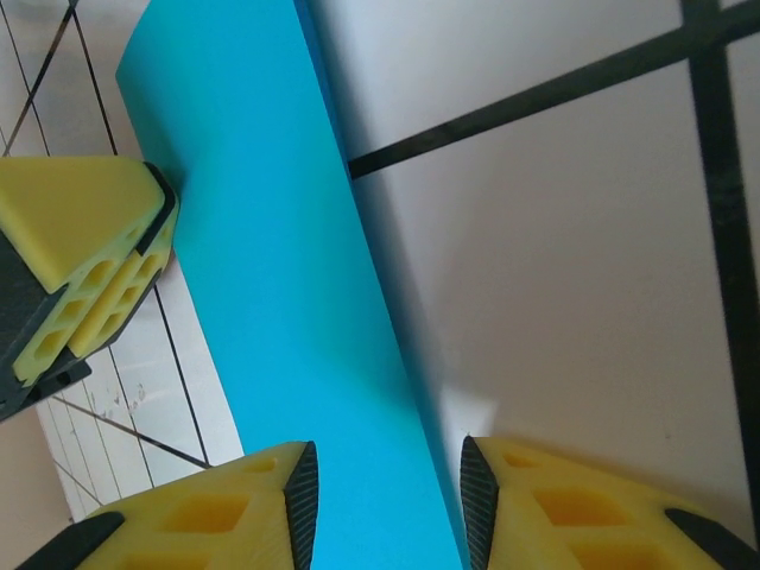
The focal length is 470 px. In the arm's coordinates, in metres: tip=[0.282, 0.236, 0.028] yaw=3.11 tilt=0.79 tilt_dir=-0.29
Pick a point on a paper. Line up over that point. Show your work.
Paper: pixel (273, 273)
Where the gripper would land: (440, 429)
Gap right in the picture ~ -0.052 m
Gap up in the picture ~ 0.029 m
Picture right, in the arm's axes = (cos(yaw), sin(yaw)) = (cos(3.11), sin(3.11)) = (-1.000, 0.032)
Picture up, in the arm's axes = (-sin(yaw), cos(yaw)) = (-0.032, -1.000)
Move = gap right * picture right + gap up * picture up = -0.052 * (-1.000, 0.032) + 0.029 * (-0.032, -1.000) = (0.051, -0.031) m
Goal = tip + move = (0.282, 0.236) + (0.051, -0.031) = (0.333, 0.205) m
Length of the move = sqrt(0.051**2 + (-0.031)**2) = 0.060 m
Lined up to begin with (within 0.02 m)? 0.060 >= 0.02, so no
